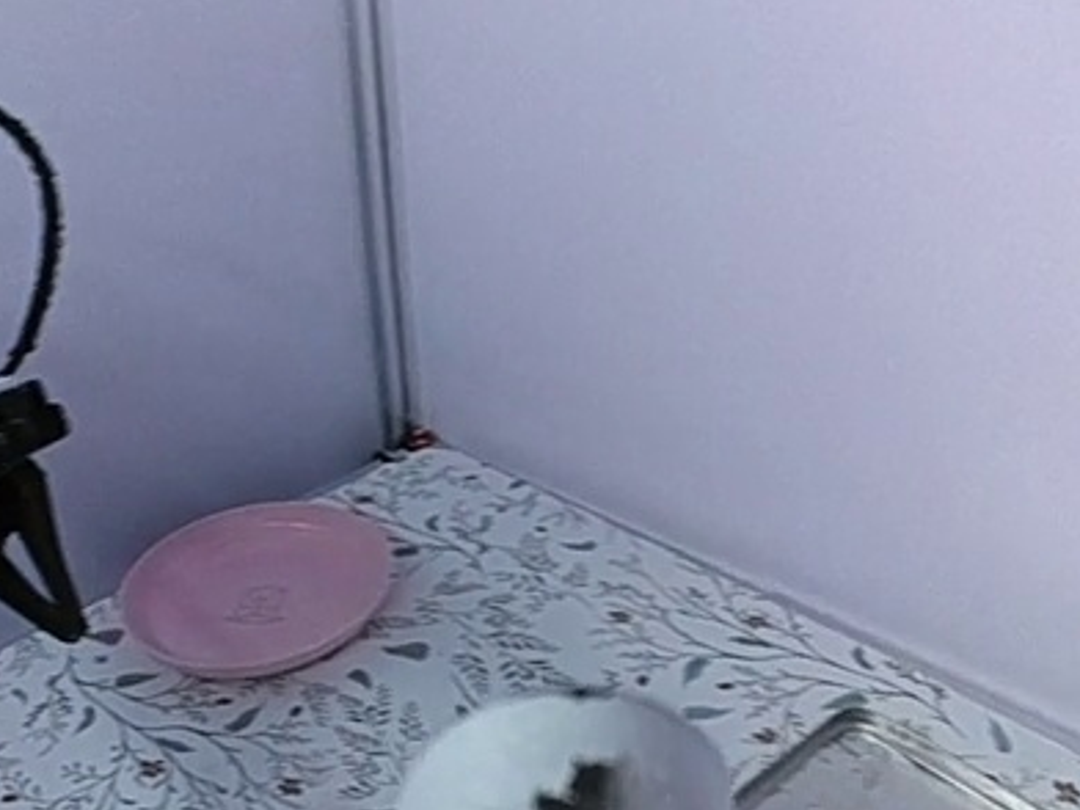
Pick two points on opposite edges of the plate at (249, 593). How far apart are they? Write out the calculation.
Physical size ≈ 19.6 cm
Edges: (121, 613), (390, 568)
Size in pixels = √((390 - 121)² + (613 - 568)²) = 273 px
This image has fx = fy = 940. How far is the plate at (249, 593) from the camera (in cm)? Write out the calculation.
Distance from the camera = focal length · physical size / size in pixels = 940 · 19.6 / 273 = 67.5 cm
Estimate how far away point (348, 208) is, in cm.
78.5
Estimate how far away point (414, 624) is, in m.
0.63
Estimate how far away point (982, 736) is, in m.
0.51
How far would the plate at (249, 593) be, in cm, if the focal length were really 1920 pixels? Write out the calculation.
Distance from the camera = focal length · physical size / size in pixels = 1920 · 19.6 / 273 = 137.8 cm
